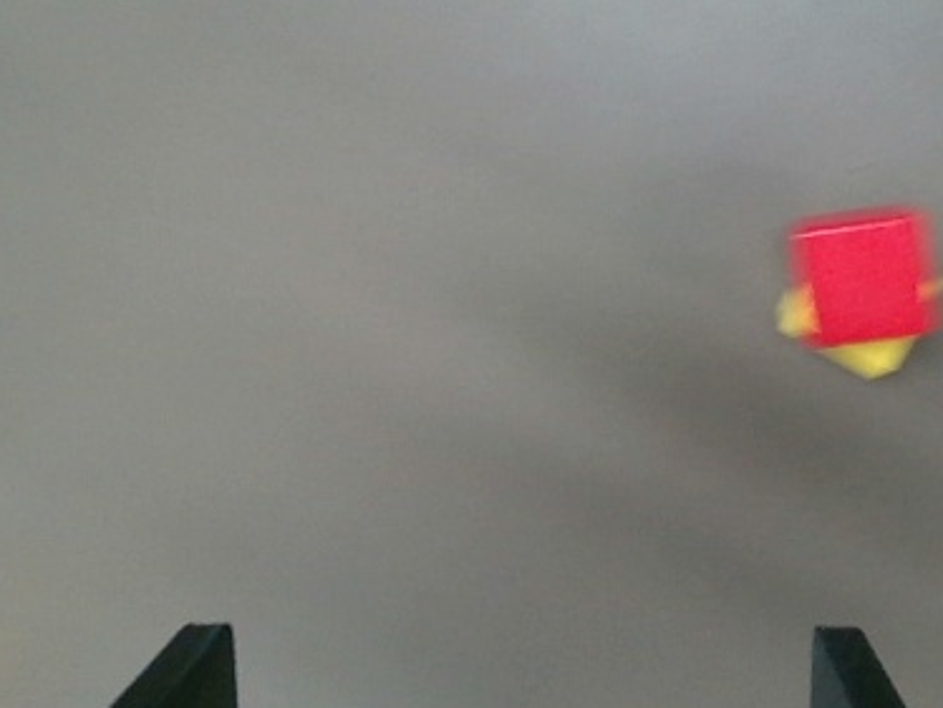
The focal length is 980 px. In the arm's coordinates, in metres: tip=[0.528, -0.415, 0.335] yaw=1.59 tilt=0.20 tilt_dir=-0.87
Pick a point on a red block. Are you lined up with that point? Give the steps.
Red block: at (863, 280)
Where the gripper would land: (672, 257)
Offset right in the picture ~ 0.083 m
Offset up in the picture ~ 0.010 m, after correcting for the viewing angle (in raw pixels, the point is below the landing spot)
Picture right, in the arm's axes = (cos(yaw), sin(yaw)) = (cos(1.59), sin(1.59)) = (-0.019, 1.000)
Picture up, in the arm's axes = (-sin(yaw), cos(yaw)) = (-1.000, -0.019)
Move = offset right * picture right + offset up * picture up = 0.083 * (-0.019, 1.000) + 0.010 * (-1.000, -0.019) = (-0.012, 0.083) m
New position = tip + move = (0.528, -0.415) + (-0.012, 0.083) = (0.516, -0.332) m
Length of the move = sqrt((-0.012)**2 + 0.083**2) = 0.084 m
Lined up (within 0.02 m)? 0.084 >= 0.02, so no
